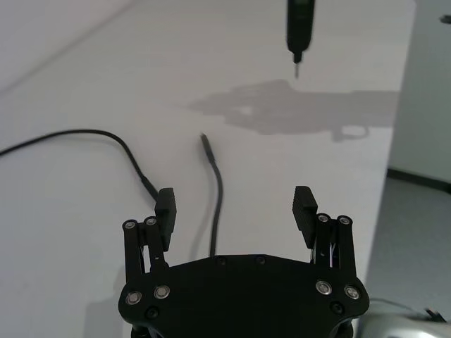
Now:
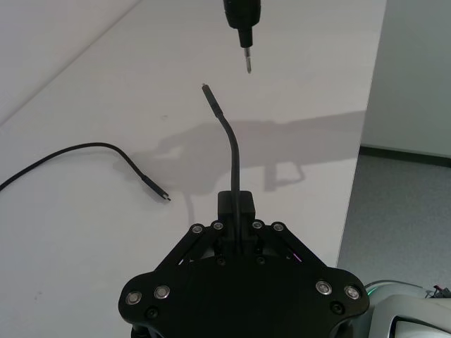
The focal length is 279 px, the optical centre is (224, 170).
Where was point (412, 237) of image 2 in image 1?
[405, 258]
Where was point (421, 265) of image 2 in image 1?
[412, 287]
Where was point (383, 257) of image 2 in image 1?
[375, 275]
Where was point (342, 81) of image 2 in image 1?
[369, 88]
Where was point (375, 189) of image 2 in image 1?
hidden
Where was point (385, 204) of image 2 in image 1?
[380, 222]
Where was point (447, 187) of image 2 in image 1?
[442, 211]
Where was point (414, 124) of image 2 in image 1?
[416, 145]
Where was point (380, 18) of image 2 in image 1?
[408, 30]
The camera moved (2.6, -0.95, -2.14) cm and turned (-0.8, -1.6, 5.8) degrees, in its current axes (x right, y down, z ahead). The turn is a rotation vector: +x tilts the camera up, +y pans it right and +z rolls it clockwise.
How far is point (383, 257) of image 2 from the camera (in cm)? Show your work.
Match in image 1: (375, 275)
Lens distortion: small
Corrected for the turn = (375, 275) rotated by (0.8, 1.6, -5.8) degrees = (394, 256)
Parallax in x = 394 - 383 = 11 px
Pixels from centre = 394 - 224 = 170 px
Depth = (focal length × move right - pixels from centre × move ahead) / parallax = (279 × 2.6 - 170 × (-2.14)) / 11 = (725.4 - (-363.8)) / 11 = 1089.2 / 11 = 99.0 cm
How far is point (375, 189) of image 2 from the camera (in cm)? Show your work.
Match in image 1: hidden, so can't triangulate
Depth by eye ≈ 115.5 cm
